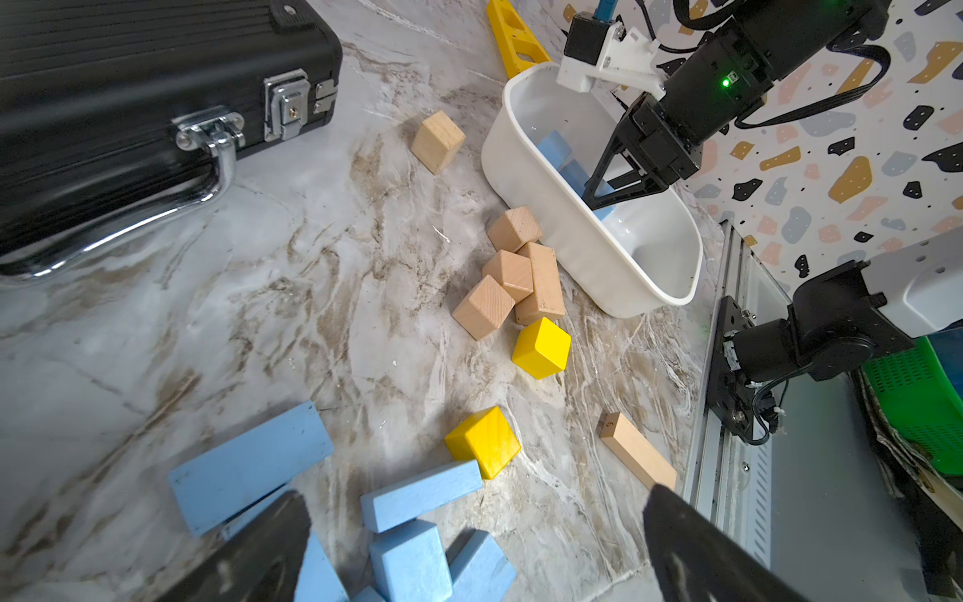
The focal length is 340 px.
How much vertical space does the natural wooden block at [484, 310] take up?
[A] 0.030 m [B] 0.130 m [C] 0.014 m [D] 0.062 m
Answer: [A] 0.030 m
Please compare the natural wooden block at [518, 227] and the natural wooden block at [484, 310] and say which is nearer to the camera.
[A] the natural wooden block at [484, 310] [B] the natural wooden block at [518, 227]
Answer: [A] the natural wooden block at [484, 310]
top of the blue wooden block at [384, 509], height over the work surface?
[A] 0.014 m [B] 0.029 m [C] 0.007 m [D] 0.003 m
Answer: [B] 0.029 m
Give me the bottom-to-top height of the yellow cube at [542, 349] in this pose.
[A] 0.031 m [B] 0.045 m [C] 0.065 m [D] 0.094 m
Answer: [A] 0.031 m
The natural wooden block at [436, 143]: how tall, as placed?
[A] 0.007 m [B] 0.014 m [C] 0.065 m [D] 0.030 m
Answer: [D] 0.030 m
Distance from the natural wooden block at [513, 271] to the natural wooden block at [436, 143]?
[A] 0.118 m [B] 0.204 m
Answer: [A] 0.118 m
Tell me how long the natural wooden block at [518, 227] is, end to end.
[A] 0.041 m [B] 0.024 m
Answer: [A] 0.041 m
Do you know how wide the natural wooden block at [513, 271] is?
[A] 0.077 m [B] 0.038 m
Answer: [B] 0.038 m
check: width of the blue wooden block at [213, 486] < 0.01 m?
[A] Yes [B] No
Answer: [B] No
